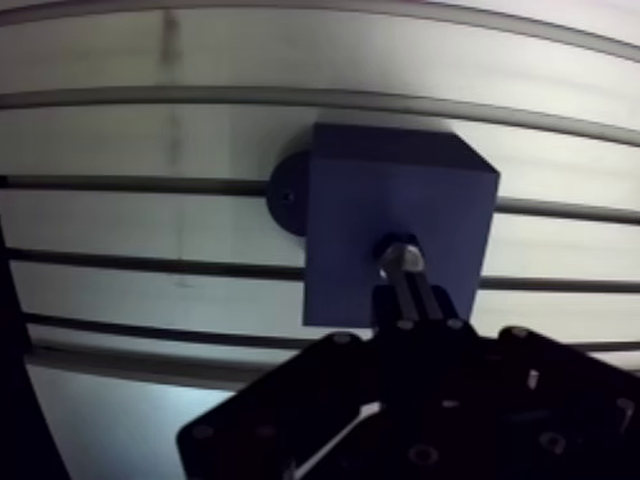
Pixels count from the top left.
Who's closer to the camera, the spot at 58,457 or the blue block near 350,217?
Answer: I'd say the blue block near 350,217.
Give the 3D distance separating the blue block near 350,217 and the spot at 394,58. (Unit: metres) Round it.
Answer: Estimated: 0.09 m.
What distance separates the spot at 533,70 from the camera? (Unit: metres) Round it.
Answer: That's 0.23 m.
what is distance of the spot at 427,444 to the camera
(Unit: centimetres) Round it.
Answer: 8 cm, roughly.
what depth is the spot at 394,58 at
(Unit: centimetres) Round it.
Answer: That's 23 cm.
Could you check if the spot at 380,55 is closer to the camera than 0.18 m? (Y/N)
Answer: N
